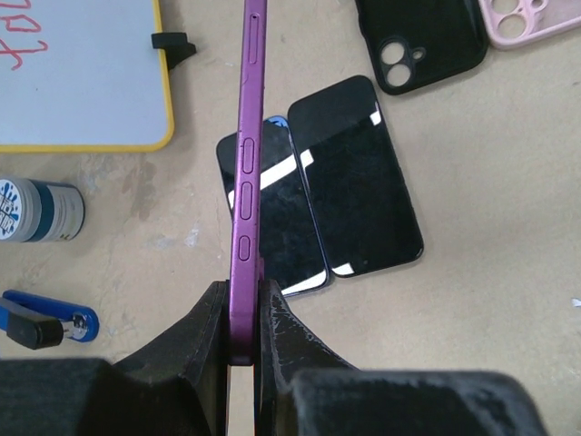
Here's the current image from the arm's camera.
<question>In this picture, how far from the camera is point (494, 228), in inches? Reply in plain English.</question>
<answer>The depth of point (494, 228) is 10.7 inches.</answer>
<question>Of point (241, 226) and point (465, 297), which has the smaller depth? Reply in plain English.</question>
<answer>Looking at point (241, 226) and point (465, 297), the camera sits closer to point (241, 226).</answer>
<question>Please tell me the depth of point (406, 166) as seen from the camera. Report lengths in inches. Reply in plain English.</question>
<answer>From the look of it, point (406, 166) is 11.5 inches from the camera.</answer>
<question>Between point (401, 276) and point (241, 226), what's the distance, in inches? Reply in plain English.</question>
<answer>The 3D distance between point (401, 276) and point (241, 226) comes to 8.2 inches.</answer>
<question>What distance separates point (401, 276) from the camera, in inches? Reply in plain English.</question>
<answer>Measured from the camera, point (401, 276) is 11.5 inches away.</answer>
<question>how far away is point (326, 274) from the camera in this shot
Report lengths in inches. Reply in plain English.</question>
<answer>The camera is separated from point (326, 274) by 11.9 inches.</answer>
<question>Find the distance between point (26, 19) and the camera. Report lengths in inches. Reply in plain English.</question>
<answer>Relative to the camera, point (26, 19) sits at a depth of 11.5 inches.</answer>
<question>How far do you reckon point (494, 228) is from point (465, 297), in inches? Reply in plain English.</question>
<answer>Point (494, 228) and point (465, 297) are 2.0 inches apart.</answer>
